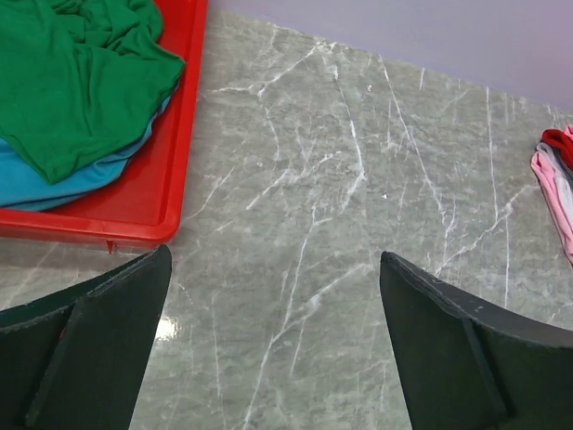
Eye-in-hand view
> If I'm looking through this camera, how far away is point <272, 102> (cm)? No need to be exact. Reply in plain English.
Point <272, 102> has a depth from the camera of 51 cm.
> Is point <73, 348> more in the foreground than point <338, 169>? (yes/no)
Yes.
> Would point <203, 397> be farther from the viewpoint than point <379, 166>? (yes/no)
No.
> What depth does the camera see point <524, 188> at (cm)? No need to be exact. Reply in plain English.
Judging by eye, point <524, 188> is 61 cm from the camera.
